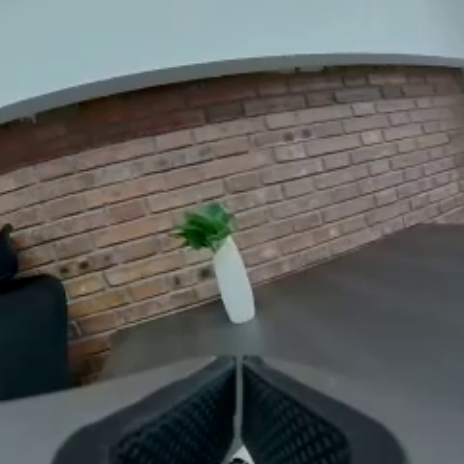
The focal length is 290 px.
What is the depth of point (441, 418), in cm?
24.3
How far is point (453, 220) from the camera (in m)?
1.177
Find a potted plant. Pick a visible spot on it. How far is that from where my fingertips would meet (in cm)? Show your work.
Where the fingertips would meet: at (219, 351), depth ~ 10.7 cm
Potted plant: at (205, 228), depth ~ 63.5 cm
Forward = object depth - fingertip depth = 63.5 - 10.7 = 52.8 cm
Right of the fingertips ~ -6.4 cm
Down from the fingertips ~ -2.5 cm
Straight-line distance = sqrt(forward**2 + right**2 + down**2) = sqrt(52.8**2 + (-6.4)**2 + (-2.5)**2) = 53.2 cm
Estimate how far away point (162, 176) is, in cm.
86.4
